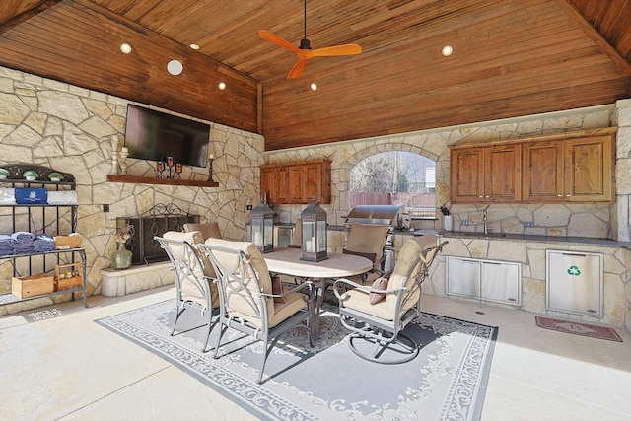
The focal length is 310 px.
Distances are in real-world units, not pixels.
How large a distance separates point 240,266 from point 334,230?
134 inches

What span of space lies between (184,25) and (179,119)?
4.93ft

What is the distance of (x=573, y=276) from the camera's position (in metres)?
3.64

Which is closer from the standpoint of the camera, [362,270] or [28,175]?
[362,270]

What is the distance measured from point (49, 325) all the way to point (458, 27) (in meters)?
6.10

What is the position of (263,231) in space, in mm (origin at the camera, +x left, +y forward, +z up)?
(597, 3596, -239)

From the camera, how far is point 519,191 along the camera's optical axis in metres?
4.16

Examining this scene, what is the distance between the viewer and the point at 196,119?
578 centimetres

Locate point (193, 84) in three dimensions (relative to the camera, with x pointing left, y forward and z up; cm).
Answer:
(216, 552, 224)

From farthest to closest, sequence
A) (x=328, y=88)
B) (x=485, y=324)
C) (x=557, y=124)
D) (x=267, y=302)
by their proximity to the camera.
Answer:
(x=328, y=88) → (x=557, y=124) → (x=485, y=324) → (x=267, y=302)

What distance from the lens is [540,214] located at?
4379 mm

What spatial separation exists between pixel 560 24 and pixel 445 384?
4154mm

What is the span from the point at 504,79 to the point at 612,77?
1.13 m

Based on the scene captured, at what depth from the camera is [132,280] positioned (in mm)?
4609

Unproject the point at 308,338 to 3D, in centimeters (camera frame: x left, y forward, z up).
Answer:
(7, 299, -123)

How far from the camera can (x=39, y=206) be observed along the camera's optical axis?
12.6 ft

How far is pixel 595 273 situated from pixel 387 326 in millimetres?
2783

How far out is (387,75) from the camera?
16.4 ft

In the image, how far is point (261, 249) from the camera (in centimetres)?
362

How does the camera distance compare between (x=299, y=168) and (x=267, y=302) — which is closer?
(x=267, y=302)

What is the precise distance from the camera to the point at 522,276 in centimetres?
395

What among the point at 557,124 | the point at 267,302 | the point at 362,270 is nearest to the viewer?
the point at 267,302

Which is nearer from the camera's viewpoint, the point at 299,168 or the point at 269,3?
the point at 269,3
